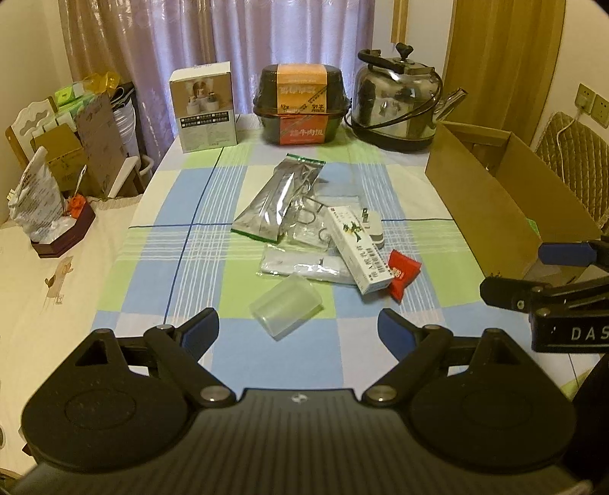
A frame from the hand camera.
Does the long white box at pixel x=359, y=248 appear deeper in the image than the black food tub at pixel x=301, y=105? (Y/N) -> N
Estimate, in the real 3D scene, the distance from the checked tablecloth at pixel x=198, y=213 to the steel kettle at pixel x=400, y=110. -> roughly 47.2 cm
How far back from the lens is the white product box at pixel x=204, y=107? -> roughly 53.8 cm
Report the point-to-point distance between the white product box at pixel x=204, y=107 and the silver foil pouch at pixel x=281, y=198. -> roughly 30.4 cm
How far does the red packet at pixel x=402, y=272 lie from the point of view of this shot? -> roughly 36.7 cm
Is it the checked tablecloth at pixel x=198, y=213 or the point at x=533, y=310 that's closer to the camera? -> the point at x=533, y=310
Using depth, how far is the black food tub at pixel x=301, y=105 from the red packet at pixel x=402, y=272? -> roughly 38.8 cm
